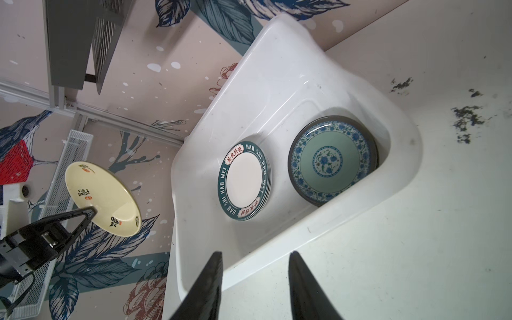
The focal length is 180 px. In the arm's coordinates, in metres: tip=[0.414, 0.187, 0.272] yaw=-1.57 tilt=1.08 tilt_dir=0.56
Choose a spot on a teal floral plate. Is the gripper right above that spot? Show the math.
Teal floral plate: at (332, 160)
Spot straight below the gripper: (377, 241)
Error right in the image ≈ -0.037 m
Error up in the image ≈ 0.123 m
Image right, in the arm's axes = (cos(yaw), sin(yaw)) = (cos(-1.57), sin(-1.57)) = (0.001, -1.000)
Image up, in the arm's axes = (-sin(yaw), cos(yaw)) = (1.000, 0.001)
Move = error right × image right + error up × image up = -0.037 × (0.001, -1.000) + 0.123 × (1.000, 0.001) = (0.123, 0.037) m
Target = tip + move = (0.414, 0.187) + (0.123, 0.037) = (0.537, 0.224) m
Distance to move = √(0.123² + 0.037²) = 0.128 m
Lined up (within 0.02 m)? 0.128 ≥ 0.02, so no
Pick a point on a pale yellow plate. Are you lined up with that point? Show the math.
Pale yellow plate: at (102, 198)
Spot straight below the gripper: (377, 241)
Error right in the image ≈ -0.368 m
Error up in the image ≈ 0.072 m
Image right, in the arm's axes = (cos(yaw), sin(yaw)) = (cos(-1.57), sin(-1.57)) = (0.001, -1.000)
Image up, in the arm's axes = (-sin(yaw), cos(yaw)) = (1.000, 0.001)
Move = error right × image right + error up × image up = -0.368 × (0.001, -1.000) + 0.072 × (1.000, 0.001) = (0.072, 0.368) m
Target = tip + move = (0.414, 0.187) + (0.072, 0.368) = (0.486, 0.555) m
Distance to move = √(0.072² + 0.368²) = 0.375 m
Lined up (within 0.02 m)? 0.375 ≥ 0.02, so no
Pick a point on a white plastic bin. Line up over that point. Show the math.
White plastic bin: at (276, 55)
Spot straight below the gripper: (377, 241)
Error right in the image ≈ -0.072 m
Error up in the image ≈ 0.310 m
Image right, in the arm's axes = (cos(yaw), sin(yaw)) = (cos(-1.57), sin(-1.57)) = (0.001, -1.000)
Image up, in the arm's axes = (-sin(yaw), cos(yaw)) = (1.000, 0.001)
Move = error right × image right + error up × image up = -0.072 × (0.001, -1.000) + 0.310 × (1.000, 0.001) = (0.310, 0.072) m
Target = tip + move = (0.414, 0.187) + (0.310, 0.072) = (0.724, 0.259) m
Distance to move = √(0.310² + 0.072²) = 0.318 m
Lined up before the move (within 0.02 m)? 0.318 ≥ 0.02, so no
